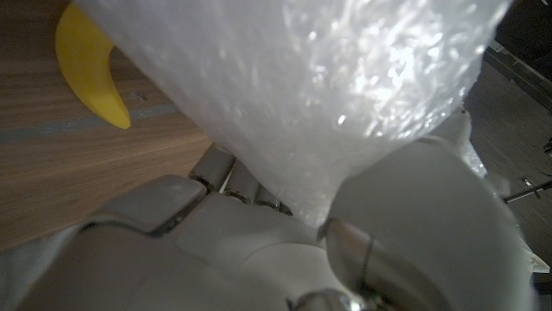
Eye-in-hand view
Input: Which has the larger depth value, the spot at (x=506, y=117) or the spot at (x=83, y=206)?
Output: The spot at (x=506, y=117).
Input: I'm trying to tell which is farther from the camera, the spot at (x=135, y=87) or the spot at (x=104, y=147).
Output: The spot at (x=104, y=147).
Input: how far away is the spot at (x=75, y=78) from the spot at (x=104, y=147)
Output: 13.9 cm.
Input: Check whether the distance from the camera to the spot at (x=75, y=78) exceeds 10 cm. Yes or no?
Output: Yes.
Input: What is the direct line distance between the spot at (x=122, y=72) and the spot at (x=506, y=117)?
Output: 189.9 cm.
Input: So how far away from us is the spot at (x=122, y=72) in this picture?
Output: 23.7 cm.
